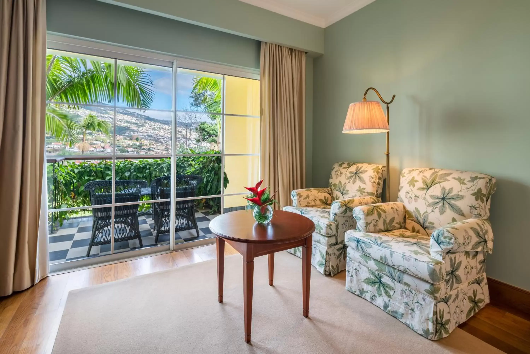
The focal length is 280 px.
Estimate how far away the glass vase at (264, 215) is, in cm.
187.6
